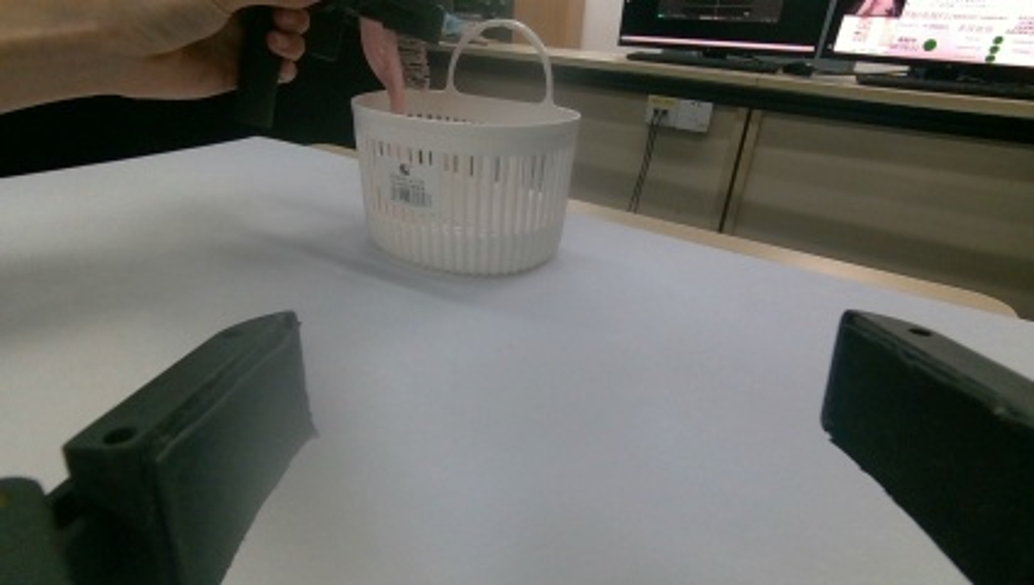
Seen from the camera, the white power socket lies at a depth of 138.4 centimetres.
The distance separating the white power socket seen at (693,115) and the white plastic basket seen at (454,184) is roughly 123.9 centimetres.
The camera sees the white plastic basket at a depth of 32.6 centimetres.
